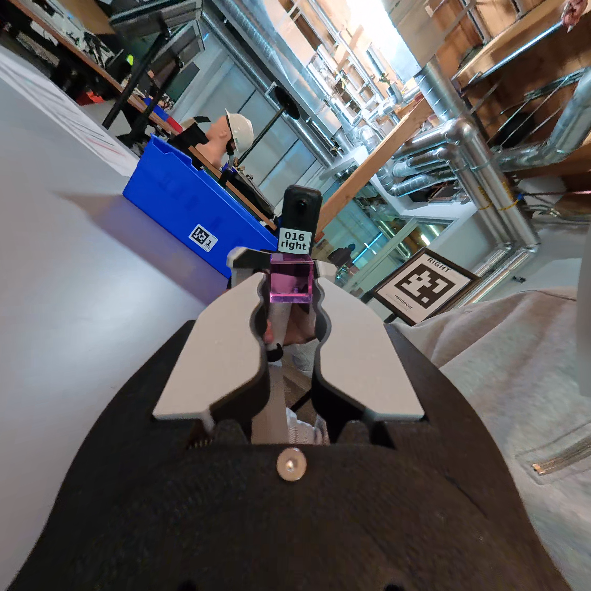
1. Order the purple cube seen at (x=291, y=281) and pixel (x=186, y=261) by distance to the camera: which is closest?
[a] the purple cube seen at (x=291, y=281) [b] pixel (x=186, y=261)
[a]
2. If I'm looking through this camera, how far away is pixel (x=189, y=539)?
4 cm
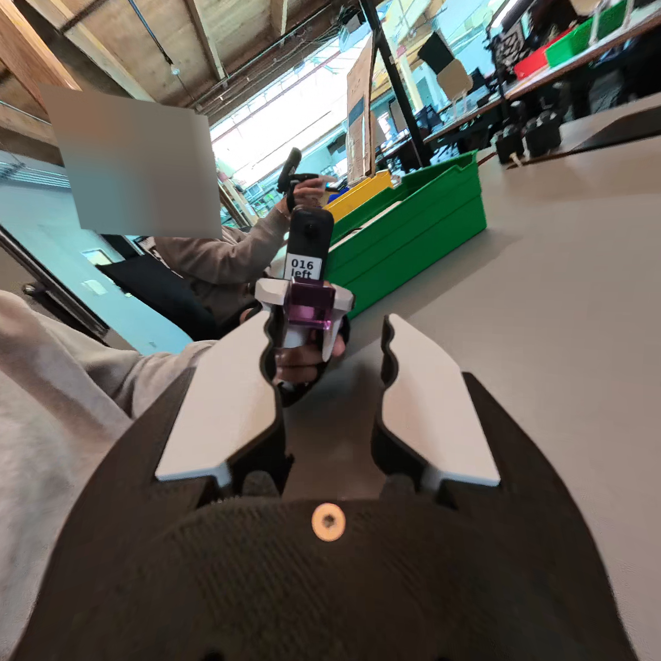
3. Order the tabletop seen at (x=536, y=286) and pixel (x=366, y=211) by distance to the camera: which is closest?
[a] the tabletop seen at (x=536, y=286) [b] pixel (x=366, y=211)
[a]
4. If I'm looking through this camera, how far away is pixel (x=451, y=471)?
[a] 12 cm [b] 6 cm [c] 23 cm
[b]
